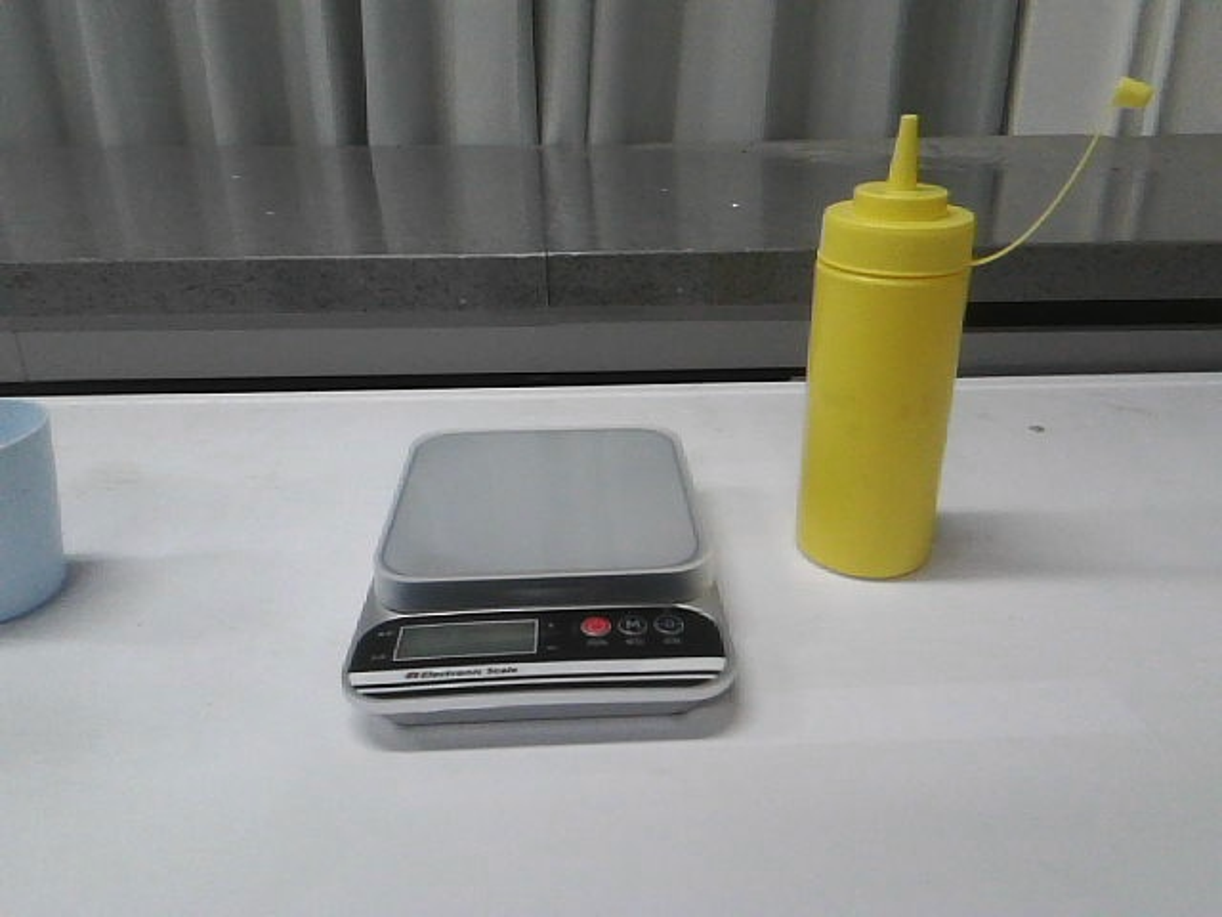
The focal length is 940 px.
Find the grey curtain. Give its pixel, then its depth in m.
(75, 73), 1.267 m
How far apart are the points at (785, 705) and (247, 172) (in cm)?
113.3
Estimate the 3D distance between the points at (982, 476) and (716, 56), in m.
0.867
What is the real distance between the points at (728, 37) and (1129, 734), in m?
1.073
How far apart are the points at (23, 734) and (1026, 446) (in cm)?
52.2
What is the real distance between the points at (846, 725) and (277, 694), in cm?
21.7
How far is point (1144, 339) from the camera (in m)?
0.671
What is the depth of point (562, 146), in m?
1.203
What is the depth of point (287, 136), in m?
1.274
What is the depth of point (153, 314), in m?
0.649
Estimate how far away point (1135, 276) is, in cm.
63.3
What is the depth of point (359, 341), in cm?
66.2
